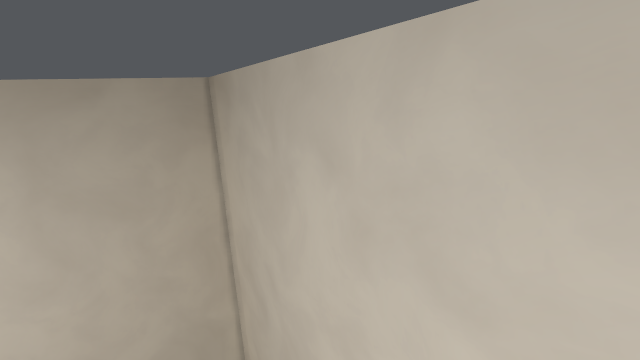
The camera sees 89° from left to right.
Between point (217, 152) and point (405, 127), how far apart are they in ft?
4.089

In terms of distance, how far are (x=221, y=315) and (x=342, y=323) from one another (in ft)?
3.743

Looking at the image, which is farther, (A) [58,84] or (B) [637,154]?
(A) [58,84]

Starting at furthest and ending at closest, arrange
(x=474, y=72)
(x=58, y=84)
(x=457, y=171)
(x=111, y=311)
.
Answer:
1. (x=111, y=311)
2. (x=58, y=84)
3. (x=457, y=171)
4. (x=474, y=72)

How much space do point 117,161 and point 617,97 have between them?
1.608 meters

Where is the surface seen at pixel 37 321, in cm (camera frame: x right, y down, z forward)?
(-117.9, 59.1, 136.1)

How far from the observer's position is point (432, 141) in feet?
1.862

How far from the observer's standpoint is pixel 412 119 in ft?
1.952

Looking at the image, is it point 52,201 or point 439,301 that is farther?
point 52,201

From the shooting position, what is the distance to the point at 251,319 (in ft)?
5.574

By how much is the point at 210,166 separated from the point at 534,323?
148.3 centimetres

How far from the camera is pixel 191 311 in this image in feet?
5.664

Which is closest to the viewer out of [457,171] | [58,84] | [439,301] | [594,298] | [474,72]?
[594,298]

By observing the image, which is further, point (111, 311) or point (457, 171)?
point (111, 311)

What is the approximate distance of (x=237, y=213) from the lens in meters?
1.572

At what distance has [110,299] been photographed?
1500mm

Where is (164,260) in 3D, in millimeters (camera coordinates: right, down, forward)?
(-765, 396, 1603)

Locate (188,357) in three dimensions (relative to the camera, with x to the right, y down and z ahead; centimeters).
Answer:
(-71.1, 95.9, 176.3)

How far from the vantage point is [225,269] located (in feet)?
5.882

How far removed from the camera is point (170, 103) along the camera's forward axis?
149.6 cm

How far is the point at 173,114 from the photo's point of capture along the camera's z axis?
1511 mm

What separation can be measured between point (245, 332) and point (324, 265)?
3.812 feet

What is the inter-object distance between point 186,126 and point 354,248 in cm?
111.3
